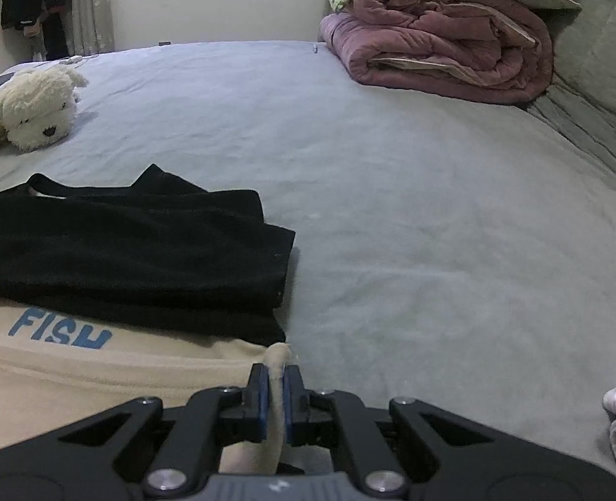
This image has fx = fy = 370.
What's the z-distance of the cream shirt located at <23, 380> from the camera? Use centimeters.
16 centimeters
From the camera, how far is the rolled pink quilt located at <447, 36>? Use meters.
0.70 meters
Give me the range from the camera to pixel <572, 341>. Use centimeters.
22 centimeters
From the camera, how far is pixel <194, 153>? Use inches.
16 inches
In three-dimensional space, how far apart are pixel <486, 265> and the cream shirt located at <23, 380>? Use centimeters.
34 centimeters
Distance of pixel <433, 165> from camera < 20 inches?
Yes
